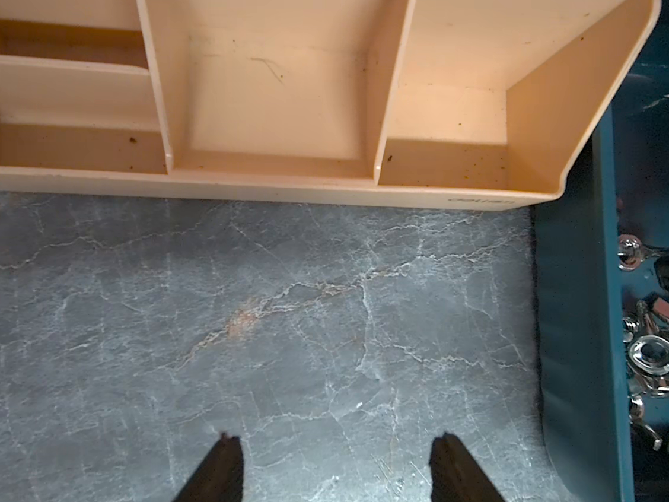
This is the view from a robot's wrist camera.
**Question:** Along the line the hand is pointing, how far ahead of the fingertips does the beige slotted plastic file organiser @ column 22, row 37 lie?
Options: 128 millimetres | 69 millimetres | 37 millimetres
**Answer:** 128 millimetres

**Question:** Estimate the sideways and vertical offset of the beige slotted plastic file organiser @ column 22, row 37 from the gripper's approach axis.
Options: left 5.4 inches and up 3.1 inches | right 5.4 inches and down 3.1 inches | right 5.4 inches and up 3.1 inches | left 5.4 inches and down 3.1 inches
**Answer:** left 5.4 inches and up 3.1 inches

